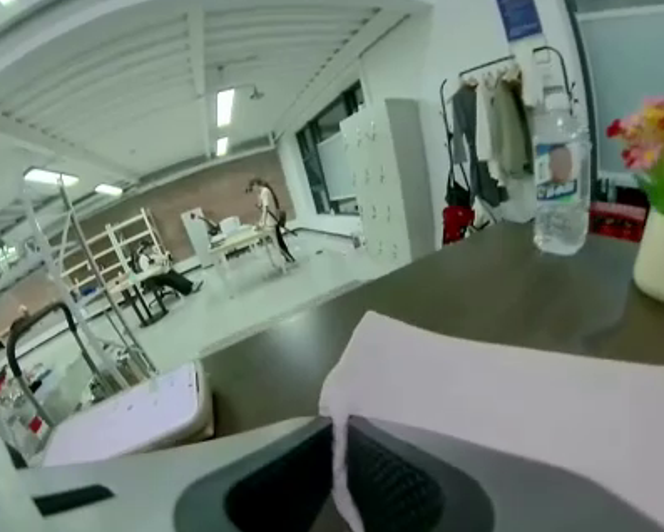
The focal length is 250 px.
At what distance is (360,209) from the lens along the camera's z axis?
3.296 meters

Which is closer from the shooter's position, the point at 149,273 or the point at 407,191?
the point at 407,191

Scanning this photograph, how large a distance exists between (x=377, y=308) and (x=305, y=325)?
0.268 ft

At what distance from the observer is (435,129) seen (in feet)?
7.712

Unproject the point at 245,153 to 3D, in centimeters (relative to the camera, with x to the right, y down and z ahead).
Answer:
(-213.4, -281.1, 591.2)

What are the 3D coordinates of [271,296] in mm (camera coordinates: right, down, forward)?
(-806, 404, 3300)

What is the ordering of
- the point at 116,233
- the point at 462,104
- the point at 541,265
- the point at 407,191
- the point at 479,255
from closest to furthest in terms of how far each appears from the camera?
the point at 541,265 < the point at 479,255 < the point at 462,104 < the point at 407,191 < the point at 116,233

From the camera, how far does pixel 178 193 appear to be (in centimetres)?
551.5

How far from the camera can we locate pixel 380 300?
0.283m

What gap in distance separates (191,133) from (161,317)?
337.6 cm

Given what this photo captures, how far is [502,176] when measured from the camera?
4.939 ft

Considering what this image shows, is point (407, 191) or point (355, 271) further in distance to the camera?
point (355, 271)

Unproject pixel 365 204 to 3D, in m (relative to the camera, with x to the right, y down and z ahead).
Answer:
(0.418, -0.775, 3.157)

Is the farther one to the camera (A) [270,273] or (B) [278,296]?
(A) [270,273]

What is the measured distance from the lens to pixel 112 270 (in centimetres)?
506.0

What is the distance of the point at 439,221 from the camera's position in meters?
2.773

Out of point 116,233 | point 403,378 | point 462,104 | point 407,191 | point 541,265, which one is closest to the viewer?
point 403,378

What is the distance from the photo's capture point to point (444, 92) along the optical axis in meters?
1.844

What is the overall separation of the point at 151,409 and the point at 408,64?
10.493 ft

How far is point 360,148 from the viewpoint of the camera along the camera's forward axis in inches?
111.43

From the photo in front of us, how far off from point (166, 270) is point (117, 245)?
223.3 cm

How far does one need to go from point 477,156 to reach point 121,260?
6968 millimetres

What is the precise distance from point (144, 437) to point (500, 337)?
27.6cm
